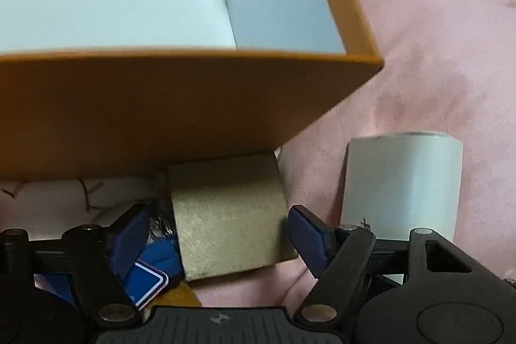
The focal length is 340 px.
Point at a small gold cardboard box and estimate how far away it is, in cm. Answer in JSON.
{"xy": [229, 219], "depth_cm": 16.4}
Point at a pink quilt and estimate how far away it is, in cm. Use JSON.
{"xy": [471, 81], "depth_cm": 15.4}
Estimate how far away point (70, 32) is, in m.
0.207
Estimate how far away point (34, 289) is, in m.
0.060
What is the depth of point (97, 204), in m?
0.174
